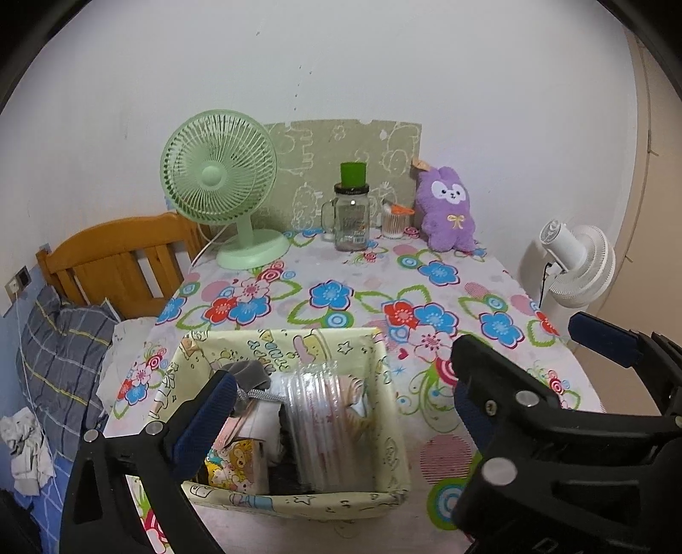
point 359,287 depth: 18 inches
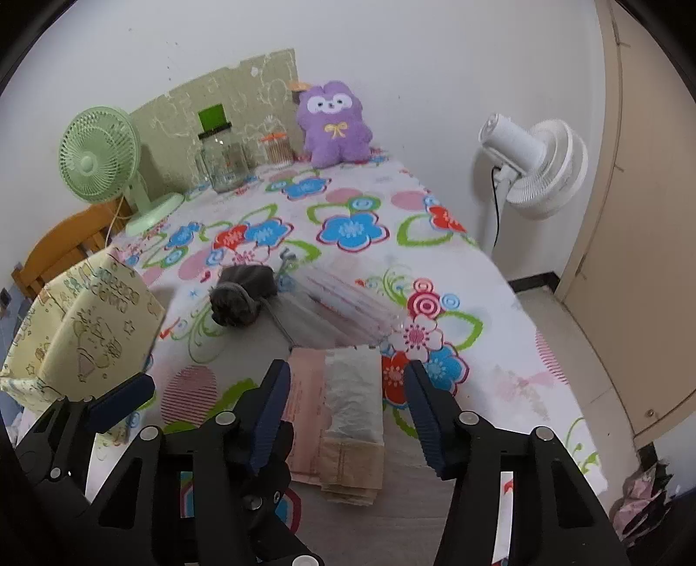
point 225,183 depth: 18 inches
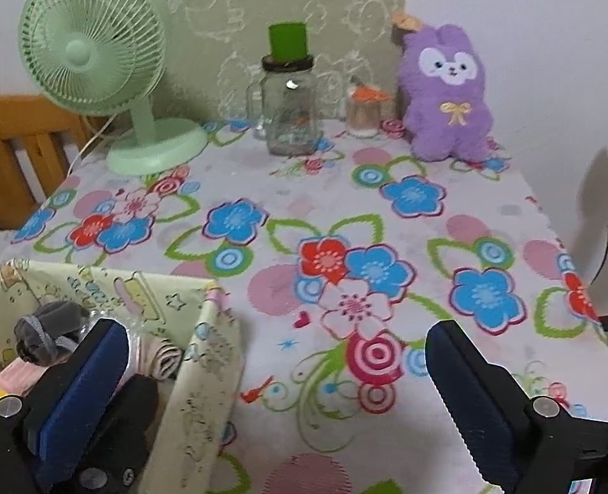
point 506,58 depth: 22 inches
